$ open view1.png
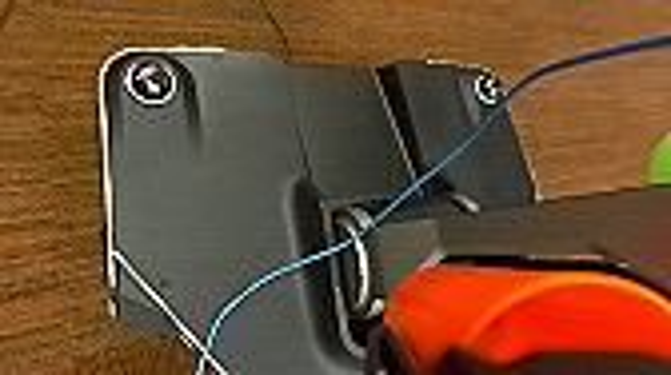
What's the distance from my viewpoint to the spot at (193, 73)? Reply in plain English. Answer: From the viewpoint of this photo, the spot at (193, 73) is 455 millimeters away.
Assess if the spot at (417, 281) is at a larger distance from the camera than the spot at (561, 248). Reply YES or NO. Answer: NO
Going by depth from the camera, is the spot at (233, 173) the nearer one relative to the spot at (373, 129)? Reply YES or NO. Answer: YES
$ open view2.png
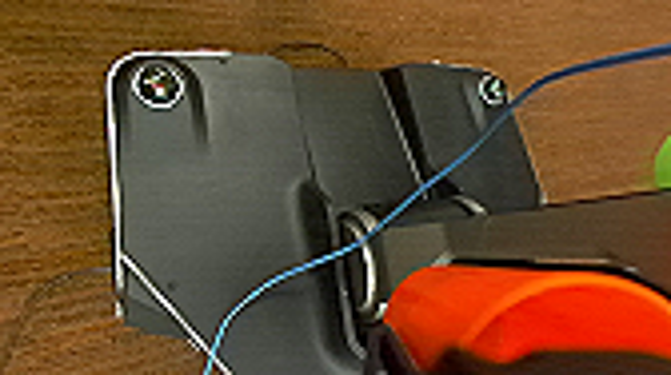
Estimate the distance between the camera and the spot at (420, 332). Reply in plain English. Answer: The range from the camera to the spot at (420, 332) is 126 millimeters.
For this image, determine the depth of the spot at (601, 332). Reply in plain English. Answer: The spot at (601, 332) sits 159 millimeters from the camera.
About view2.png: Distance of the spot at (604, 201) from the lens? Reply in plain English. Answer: The depth of the spot at (604, 201) is 204 millimeters.
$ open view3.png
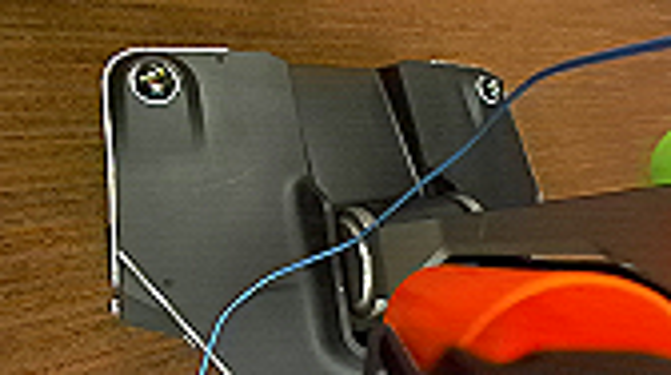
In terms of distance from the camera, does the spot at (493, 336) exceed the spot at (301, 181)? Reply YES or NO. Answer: NO
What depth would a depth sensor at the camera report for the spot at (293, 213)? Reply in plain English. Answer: The spot at (293, 213) lies at roughly 446 millimeters from the camera.
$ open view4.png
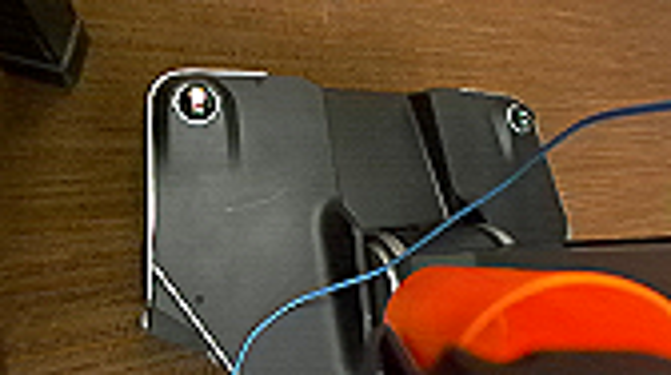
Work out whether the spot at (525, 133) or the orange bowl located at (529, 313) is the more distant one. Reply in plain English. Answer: Depth comparison of the spot at (525, 133) and the orange bowl located at (529, 313): the farther is the spot at (525, 133).
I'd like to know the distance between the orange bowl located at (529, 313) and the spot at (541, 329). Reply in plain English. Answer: The actual distance between the orange bowl located at (529, 313) and the spot at (541, 329) is close to 8 millimeters.
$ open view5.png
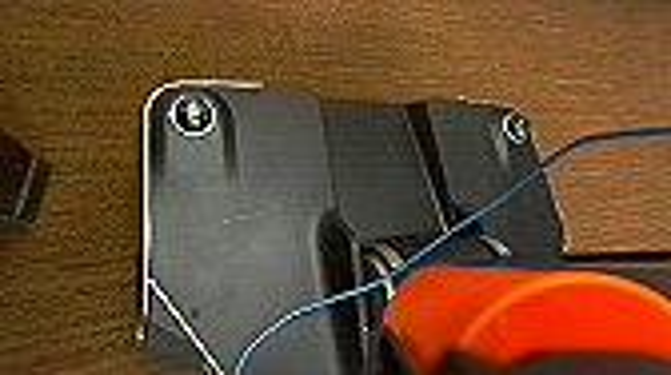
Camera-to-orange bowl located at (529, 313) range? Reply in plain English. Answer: The camera depth at the orange bowl located at (529, 313) is 147 millimeters.
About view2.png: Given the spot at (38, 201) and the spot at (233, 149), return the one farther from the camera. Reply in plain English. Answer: Checking the spot at (38, 201) against the spot at (233, 149), the farther from the camera turns out to be the spot at (38, 201).
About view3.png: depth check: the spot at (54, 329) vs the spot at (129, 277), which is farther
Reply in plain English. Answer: Depth comparison of the spot at (54, 329) and the spot at (129, 277): the farther is the spot at (54, 329).
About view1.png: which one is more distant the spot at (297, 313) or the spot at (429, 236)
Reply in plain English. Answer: Between the spot at (429, 236) and the spot at (297, 313), the one that lies farther from the camera is the spot at (297, 313).
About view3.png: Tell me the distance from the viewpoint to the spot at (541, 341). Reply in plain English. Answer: The spot at (541, 341) lies at roughly 151 millimeters from the camera.
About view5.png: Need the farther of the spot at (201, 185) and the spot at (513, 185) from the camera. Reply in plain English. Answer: In terms of distance to the camera, between the spot at (201, 185) and the spot at (513, 185) the larger belongs to the spot at (513, 185).
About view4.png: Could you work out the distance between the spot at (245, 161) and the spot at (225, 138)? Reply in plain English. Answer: From the spot at (245, 161) to the spot at (225, 138) it is 40 millimeters.
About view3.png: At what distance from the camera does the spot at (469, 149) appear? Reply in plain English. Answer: The photo places the spot at (469, 149) at a depth of 606 millimeters.
